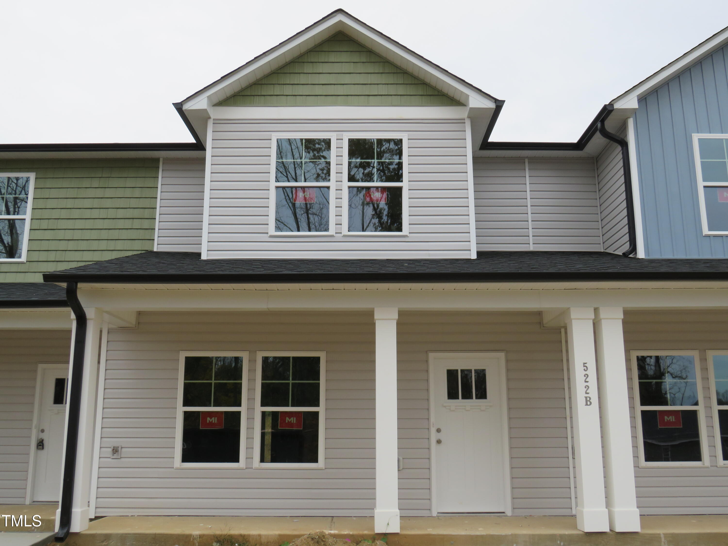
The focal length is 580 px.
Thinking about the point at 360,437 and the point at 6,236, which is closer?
the point at 360,437

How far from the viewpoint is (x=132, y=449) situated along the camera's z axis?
7598mm

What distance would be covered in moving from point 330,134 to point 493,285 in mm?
3338

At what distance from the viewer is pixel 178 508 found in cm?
743

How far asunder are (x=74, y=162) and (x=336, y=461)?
6152 millimetres

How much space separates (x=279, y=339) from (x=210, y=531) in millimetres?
2511

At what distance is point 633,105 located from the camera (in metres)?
7.69

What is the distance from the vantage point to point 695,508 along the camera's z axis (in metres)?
7.43

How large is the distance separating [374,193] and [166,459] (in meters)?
4.49

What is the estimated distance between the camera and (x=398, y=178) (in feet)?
26.5

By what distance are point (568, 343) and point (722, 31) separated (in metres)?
5.04

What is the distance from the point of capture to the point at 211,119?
26.8 feet

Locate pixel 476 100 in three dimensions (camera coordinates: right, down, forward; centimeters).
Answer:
(154, -237, 793)

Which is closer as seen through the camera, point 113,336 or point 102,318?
point 102,318

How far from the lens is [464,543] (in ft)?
19.8

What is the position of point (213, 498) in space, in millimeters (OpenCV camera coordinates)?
(-1945, 2917, 7461)

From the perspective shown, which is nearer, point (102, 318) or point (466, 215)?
point (102, 318)

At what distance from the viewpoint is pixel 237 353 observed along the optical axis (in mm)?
7883

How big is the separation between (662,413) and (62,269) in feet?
27.4

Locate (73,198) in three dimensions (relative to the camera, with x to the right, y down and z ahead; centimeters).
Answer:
(-451, -116, 898)

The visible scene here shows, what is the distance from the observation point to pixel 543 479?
752cm
